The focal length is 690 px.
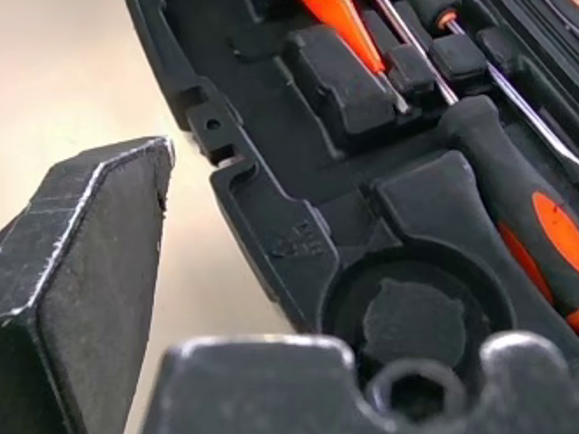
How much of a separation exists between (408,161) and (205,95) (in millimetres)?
74

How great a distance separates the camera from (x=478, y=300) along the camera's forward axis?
0.210 metres

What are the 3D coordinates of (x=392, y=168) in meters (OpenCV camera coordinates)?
(0.036, -0.017, 0.237)

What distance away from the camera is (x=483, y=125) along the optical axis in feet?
0.758

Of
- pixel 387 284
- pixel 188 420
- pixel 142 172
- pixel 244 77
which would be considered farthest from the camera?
pixel 244 77

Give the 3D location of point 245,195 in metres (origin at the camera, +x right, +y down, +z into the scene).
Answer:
(-0.014, -0.007, 0.222)

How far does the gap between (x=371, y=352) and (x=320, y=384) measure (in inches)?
6.02

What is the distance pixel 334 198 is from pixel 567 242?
0.245 feet

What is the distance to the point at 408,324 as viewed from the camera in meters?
0.205

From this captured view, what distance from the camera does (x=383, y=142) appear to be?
0.244 metres

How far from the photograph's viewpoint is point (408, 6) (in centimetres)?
26.7

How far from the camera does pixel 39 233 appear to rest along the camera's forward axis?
0.068 metres

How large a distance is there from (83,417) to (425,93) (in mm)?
199

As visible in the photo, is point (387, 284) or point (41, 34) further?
point (41, 34)

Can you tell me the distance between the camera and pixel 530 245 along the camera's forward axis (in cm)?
21.4

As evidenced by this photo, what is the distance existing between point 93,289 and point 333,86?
0.183 m

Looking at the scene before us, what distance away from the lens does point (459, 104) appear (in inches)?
9.31

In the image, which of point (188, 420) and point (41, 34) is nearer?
point (188, 420)

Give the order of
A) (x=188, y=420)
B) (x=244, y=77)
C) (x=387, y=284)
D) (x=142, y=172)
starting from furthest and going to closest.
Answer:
(x=244, y=77)
(x=387, y=284)
(x=142, y=172)
(x=188, y=420)

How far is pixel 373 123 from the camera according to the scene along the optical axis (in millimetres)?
239

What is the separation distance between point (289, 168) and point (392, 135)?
0.040m

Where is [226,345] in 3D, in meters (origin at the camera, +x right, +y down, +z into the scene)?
(-0.005, 0.010, 0.055)

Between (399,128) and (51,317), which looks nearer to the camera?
(51,317)
